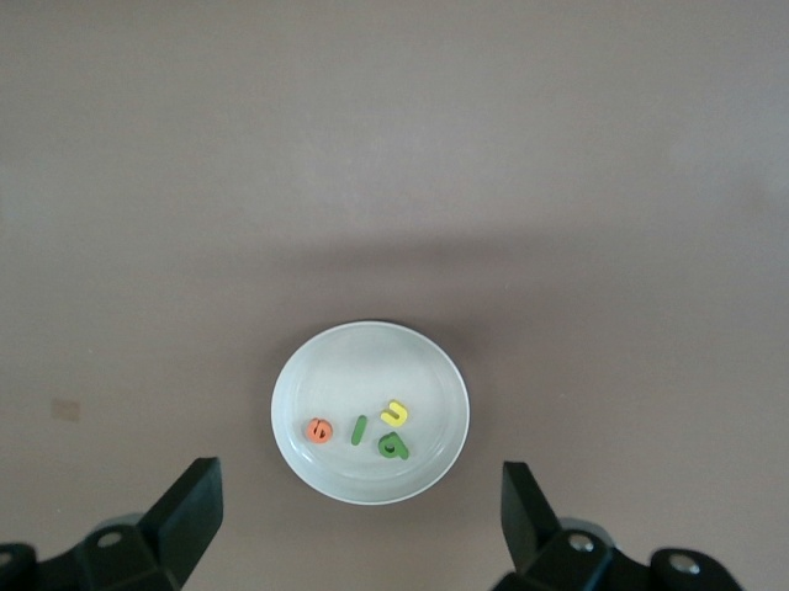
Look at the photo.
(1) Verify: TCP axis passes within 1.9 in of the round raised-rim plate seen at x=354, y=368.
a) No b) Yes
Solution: a) No
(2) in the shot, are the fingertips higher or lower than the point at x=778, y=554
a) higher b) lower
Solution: a) higher
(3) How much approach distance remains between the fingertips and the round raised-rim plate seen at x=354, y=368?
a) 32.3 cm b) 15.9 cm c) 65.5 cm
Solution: a) 32.3 cm
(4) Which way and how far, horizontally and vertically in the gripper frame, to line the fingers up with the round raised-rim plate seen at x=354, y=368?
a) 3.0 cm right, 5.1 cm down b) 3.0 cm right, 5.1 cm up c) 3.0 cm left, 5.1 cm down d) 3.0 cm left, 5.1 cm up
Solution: c) 3.0 cm left, 5.1 cm down
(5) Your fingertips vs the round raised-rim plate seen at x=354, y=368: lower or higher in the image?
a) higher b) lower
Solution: b) lower
